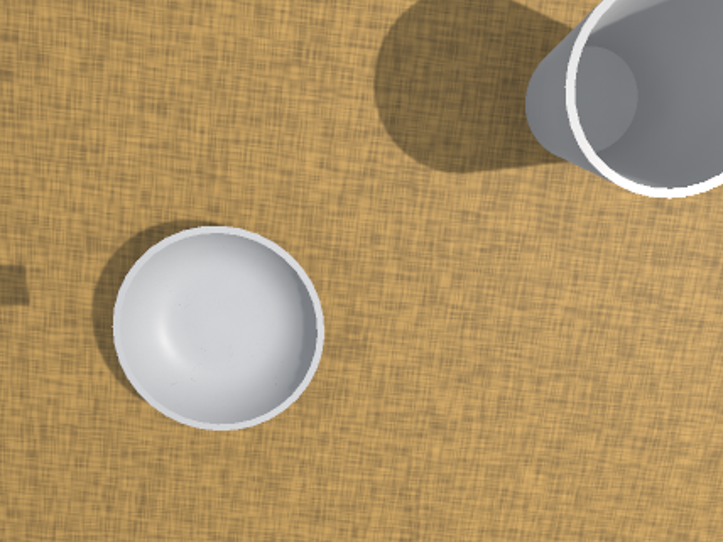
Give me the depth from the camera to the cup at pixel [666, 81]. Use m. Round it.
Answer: 0.31 metres
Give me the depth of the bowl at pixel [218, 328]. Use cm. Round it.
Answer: 34 centimetres
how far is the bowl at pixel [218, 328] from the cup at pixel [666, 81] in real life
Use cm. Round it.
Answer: 22 centimetres
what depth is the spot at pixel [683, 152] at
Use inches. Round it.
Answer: 11 inches
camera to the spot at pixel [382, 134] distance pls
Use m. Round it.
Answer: 0.34 metres
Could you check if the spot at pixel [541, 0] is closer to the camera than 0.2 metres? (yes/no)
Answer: no
